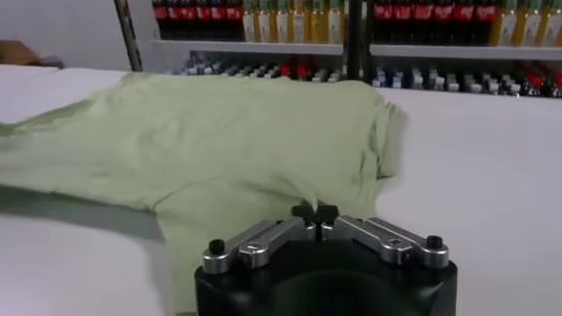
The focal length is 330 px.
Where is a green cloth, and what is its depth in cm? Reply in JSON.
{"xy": [206, 150], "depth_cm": 43.9}
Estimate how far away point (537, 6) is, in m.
1.11
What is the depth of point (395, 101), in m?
0.57
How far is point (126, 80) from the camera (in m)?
0.69
